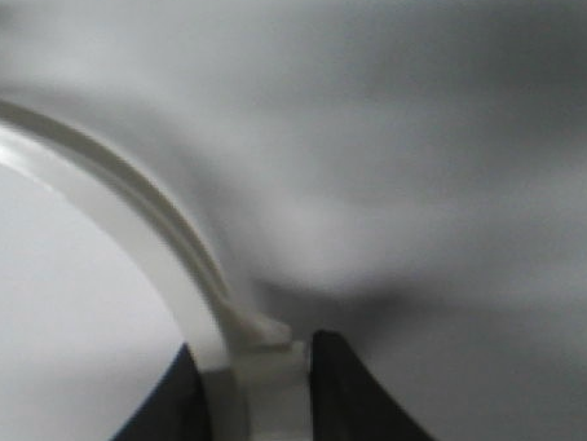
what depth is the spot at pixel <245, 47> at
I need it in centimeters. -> roughly 12.2 cm
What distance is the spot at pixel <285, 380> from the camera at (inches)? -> roughly 4.2 in
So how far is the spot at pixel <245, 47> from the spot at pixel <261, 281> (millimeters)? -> roughly 46 mm
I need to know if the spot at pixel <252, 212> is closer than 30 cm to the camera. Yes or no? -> yes
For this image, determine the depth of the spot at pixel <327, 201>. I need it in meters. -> roughly 0.125 m
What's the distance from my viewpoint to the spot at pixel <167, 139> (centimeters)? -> roughly 12.7 cm
